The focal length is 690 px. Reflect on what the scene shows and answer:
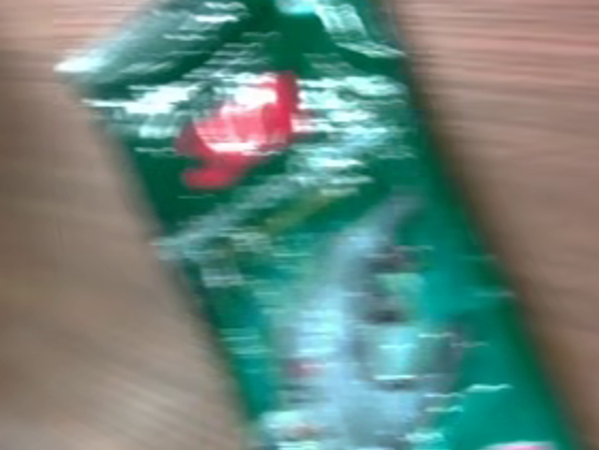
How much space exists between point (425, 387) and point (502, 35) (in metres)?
0.129

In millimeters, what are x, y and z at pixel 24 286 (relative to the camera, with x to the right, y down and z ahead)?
(-167, 37, 398)

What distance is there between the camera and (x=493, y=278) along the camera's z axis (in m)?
0.265

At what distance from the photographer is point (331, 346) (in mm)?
280

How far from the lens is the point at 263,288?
0.955 ft

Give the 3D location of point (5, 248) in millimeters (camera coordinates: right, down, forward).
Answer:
(-180, 14, 403)

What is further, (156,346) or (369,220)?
(156,346)

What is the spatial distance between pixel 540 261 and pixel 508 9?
8.9 centimetres

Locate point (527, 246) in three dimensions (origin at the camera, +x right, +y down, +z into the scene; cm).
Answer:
(8.0, 0.8, 26.4)

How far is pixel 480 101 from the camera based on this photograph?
0.269m

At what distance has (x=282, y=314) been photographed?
0.944 feet

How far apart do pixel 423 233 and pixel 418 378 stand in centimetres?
5.4

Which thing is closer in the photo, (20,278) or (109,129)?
(109,129)

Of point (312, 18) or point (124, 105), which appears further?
point (124, 105)

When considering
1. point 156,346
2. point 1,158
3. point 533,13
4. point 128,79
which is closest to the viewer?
point 533,13

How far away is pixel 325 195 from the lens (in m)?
0.277

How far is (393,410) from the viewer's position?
0.270 metres

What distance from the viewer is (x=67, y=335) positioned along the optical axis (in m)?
0.383

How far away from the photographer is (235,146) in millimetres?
292

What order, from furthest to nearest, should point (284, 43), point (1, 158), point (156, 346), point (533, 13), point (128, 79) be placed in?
1. point (1, 158)
2. point (156, 346)
3. point (128, 79)
4. point (284, 43)
5. point (533, 13)

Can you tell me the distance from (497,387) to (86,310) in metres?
0.223

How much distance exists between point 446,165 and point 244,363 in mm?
116

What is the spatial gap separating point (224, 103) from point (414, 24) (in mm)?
79
